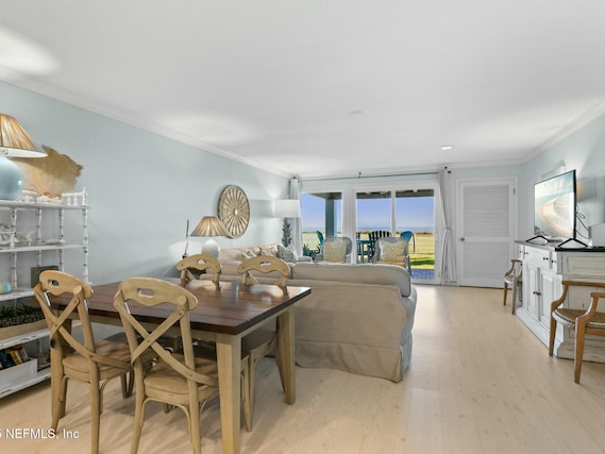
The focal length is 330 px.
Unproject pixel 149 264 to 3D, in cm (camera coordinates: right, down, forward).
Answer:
(-177, 43, 386)

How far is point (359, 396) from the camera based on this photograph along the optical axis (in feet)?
7.82

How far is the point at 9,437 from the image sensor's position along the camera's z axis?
1952 mm

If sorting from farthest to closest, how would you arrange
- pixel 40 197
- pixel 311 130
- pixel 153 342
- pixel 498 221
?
pixel 498 221
pixel 311 130
pixel 40 197
pixel 153 342

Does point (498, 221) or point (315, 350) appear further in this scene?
point (498, 221)

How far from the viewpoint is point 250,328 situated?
5.37 feet

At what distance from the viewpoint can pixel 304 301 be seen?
9.37 feet

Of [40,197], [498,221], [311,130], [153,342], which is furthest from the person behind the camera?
[498,221]

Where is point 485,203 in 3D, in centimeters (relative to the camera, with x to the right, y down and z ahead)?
(347, -44, 634)

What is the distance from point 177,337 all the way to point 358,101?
256 cm

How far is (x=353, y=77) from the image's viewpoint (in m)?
2.65

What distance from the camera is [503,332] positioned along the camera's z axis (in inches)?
148

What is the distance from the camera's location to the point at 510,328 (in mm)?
3901

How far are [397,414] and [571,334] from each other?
200 centimetres

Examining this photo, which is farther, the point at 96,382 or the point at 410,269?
the point at 410,269

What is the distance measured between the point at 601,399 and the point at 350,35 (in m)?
2.98

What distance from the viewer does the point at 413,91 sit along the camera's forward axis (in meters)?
2.95

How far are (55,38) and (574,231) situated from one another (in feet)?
14.8

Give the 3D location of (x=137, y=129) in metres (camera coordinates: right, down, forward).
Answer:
(-1.84, -1.09, 3.73)

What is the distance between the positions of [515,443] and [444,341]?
166cm

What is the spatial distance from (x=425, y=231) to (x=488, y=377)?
14.6ft

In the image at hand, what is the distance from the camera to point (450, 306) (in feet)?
16.2

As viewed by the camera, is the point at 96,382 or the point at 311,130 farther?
the point at 311,130
